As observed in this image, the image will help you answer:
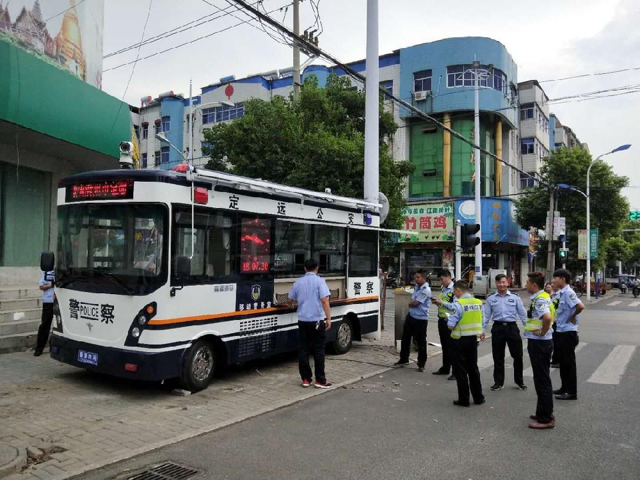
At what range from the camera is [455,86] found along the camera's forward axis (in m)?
35.6

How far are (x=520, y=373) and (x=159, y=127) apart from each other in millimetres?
45271

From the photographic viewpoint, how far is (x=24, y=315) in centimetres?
984

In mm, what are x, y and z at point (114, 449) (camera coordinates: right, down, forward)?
(-1963, 1995, 4926)

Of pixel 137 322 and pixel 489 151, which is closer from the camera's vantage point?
pixel 137 322

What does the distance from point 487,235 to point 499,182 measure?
218 inches

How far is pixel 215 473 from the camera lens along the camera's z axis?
4461 millimetres

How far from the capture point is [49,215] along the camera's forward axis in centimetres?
1302

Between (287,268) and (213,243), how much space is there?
5.64ft

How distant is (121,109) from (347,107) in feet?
36.8

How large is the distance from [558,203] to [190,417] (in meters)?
36.0

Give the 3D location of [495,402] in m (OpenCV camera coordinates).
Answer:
(2.37, 2.20, 7.00)

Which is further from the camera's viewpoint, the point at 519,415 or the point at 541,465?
the point at 519,415

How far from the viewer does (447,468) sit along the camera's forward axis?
4.61m

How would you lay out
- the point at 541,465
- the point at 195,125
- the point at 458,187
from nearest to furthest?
the point at 541,465
the point at 458,187
the point at 195,125

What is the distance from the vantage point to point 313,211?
912cm

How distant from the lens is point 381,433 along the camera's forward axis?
18.4 feet

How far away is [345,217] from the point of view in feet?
32.8

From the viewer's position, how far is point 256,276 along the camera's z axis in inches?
311

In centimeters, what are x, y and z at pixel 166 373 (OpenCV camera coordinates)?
(-192, 167, 646)

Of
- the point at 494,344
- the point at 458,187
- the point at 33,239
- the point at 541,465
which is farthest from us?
the point at 458,187

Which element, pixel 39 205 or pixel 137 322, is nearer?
pixel 137 322

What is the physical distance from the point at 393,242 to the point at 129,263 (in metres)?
21.6
